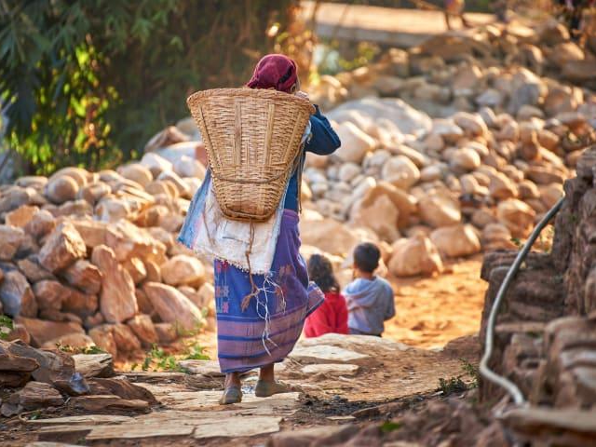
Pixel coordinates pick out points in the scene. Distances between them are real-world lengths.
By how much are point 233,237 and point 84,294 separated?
6.50m

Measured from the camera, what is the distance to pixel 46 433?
7.85 m

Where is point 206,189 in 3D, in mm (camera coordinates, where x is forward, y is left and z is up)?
(9185, 401, 148)

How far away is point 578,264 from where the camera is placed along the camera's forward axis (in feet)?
23.7

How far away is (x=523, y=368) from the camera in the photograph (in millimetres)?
6093

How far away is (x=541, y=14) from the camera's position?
109 feet

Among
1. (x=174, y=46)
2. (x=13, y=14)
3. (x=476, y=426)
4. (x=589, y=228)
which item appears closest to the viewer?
(x=476, y=426)

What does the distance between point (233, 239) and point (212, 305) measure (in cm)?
779

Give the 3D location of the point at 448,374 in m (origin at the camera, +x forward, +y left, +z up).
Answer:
(11.23, -0.80, -0.81)

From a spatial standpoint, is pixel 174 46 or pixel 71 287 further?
pixel 174 46

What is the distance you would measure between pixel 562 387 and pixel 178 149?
16.2m

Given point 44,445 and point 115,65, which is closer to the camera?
point 44,445

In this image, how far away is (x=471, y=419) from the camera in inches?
232

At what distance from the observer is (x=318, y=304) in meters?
9.91

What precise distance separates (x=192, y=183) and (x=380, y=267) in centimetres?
258

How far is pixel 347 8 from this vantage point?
27.7 metres

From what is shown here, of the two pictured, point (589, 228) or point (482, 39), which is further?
point (482, 39)

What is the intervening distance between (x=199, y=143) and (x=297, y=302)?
11953 millimetres

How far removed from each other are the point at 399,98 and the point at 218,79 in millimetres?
4033

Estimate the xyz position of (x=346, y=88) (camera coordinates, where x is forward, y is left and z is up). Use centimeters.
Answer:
(2925, -68, 188)

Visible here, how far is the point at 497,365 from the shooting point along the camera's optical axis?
22.0 ft

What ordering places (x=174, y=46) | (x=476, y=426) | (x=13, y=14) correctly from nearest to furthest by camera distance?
1. (x=476, y=426)
2. (x=13, y=14)
3. (x=174, y=46)

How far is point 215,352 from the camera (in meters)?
14.8
